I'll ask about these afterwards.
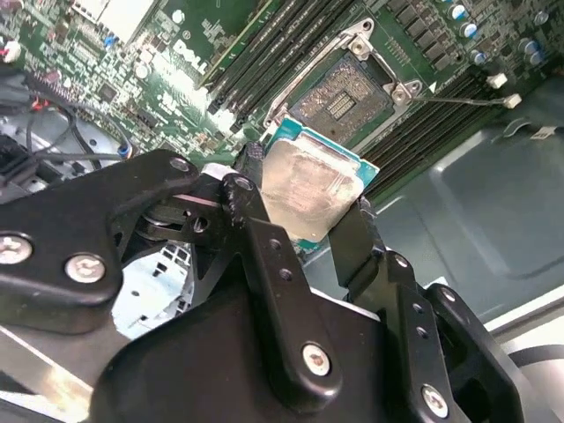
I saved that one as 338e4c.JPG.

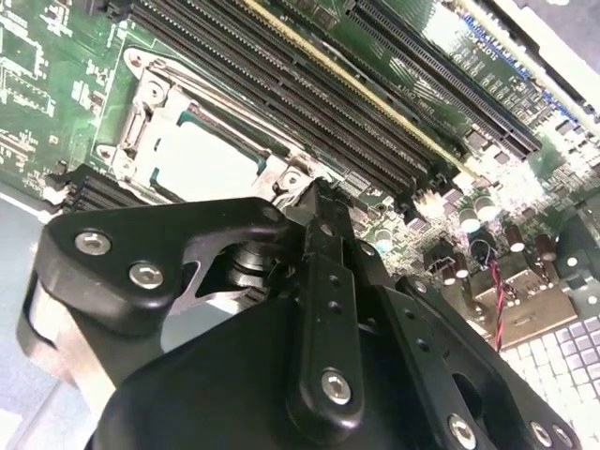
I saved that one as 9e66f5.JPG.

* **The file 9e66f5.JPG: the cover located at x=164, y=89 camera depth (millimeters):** 152
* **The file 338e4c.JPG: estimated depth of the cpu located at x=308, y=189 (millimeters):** 143
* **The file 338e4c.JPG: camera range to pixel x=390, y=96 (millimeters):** 250
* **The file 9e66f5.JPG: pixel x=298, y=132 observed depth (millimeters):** 160
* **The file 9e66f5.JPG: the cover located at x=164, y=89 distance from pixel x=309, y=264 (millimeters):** 105
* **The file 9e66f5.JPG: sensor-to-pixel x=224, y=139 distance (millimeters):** 162
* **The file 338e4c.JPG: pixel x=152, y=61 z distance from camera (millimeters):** 243
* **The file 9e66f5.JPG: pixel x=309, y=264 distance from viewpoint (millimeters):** 92
